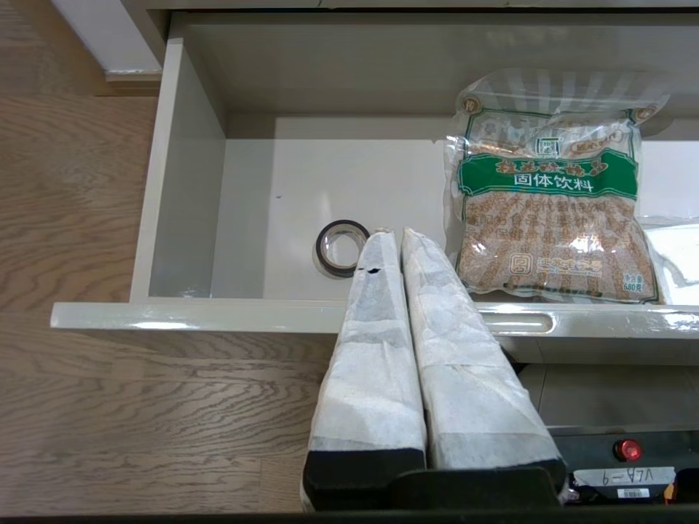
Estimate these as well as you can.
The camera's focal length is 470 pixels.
### The point at <481, 70> — depth in centimetres?
51.7cm

### When you look at this photo, can you tell me which of the two, the point at <545, 308> or the point at <595, 422>, is positioned farther away from the camera that took it?
the point at <595, 422>

### Between the point at <407, 182> and the point at <545, 308>, what's the distance in centimetres?
29.8cm

### What's the 3D distance the point at <377, 140> to the point at <202, 320> in centimetres?
36.6cm

### I'd like the distance from the camera to the point at <245, 268>. Use centimetres.
56.5cm

